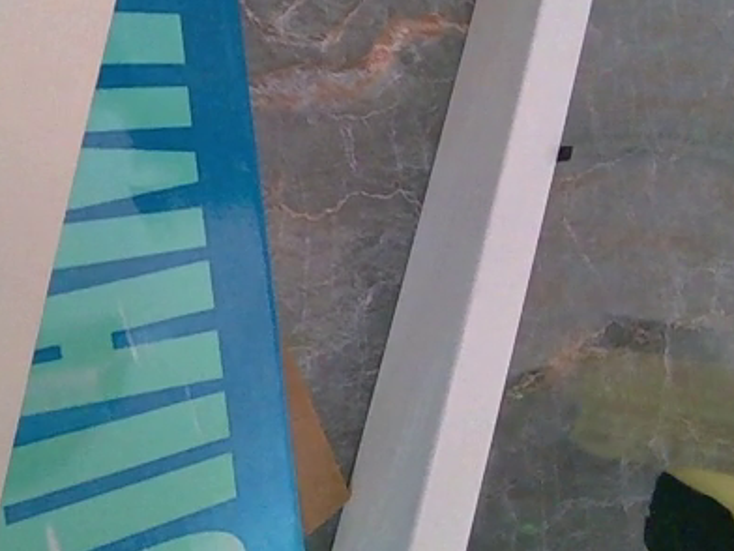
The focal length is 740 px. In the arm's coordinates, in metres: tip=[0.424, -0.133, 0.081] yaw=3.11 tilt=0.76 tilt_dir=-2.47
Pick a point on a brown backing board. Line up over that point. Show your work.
Brown backing board: pixel (321, 476)
Where the gripper would land: (96, 418)
Error right in the picture ≈ 0.057 m
Error up in the picture ≈ -0.022 m
Picture right, in the arm's axes = (cos(yaw), sin(yaw)) = (cos(3.11), sin(3.11)) = (-1.000, 0.032)
Picture up, in the arm's axes = (-sin(yaw), cos(yaw)) = (-0.032, -1.000)
Move = error right * picture right + error up * picture up = 0.057 * (-1.000, 0.032) + (-0.022) * (-0.032, -1.000) = (-0.056, 0.024) m
New position = tip + move = (0.424, -0.133) + (-0.056, 0.024) = (0.368, -0.109) m
Length of the move = sqrt((-0.056)^2 + 0.024^2) = 0.061 m
Lined up already (within 0.02 m)? 0.061 >= 0.02, so no
